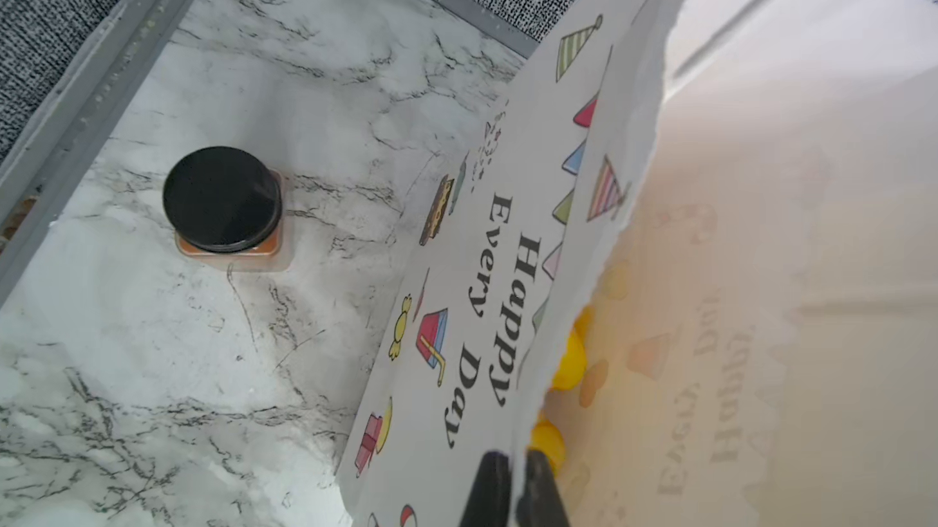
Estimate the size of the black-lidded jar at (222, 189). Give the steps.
Real span ≈ 4.4 cm
Opposite edges: (222, 146), (222, 253)
Apparent span = 253 − 146 = 107 px
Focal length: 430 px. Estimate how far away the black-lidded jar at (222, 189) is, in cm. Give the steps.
Distance = focal length × real span / apparent span = 430 × 4.4 / 107 = 17.7 cm
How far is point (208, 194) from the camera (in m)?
0.183
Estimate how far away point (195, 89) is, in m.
0.280
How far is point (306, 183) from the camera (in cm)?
29.6
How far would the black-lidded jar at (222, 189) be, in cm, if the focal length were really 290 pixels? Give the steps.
Distance = focal length × real span / apparent span = 290 × 4.4 / 107 = 11.9 cm
